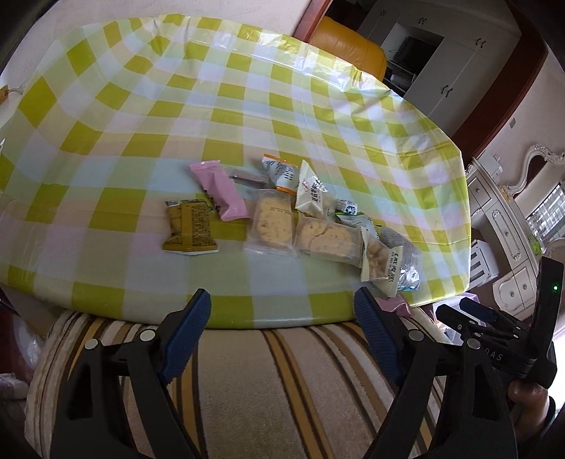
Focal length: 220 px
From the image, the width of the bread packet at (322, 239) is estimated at 4.3cm.
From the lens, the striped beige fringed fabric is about 11.2cm away.
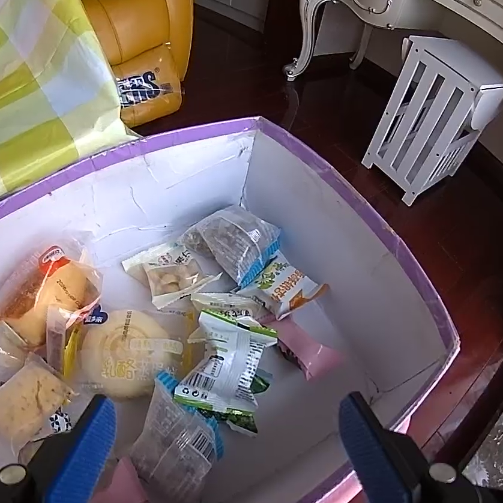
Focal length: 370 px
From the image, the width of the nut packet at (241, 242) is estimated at 6.6cm.
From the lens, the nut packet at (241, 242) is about 30.8cm away.
